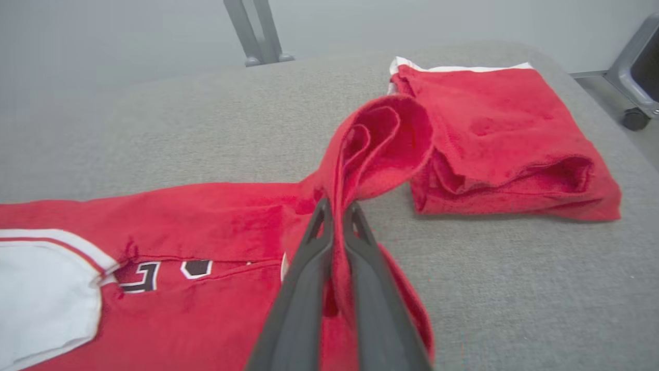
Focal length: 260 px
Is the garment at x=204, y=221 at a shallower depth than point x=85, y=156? Yes.
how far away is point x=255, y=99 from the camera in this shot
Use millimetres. 313 millimetres.
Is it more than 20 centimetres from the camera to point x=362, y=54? Yes.
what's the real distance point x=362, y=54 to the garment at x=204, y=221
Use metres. Best guess: 0.308 metres.
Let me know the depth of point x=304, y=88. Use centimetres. I'd say 31.7 centimetres.
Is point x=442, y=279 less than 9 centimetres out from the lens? No.
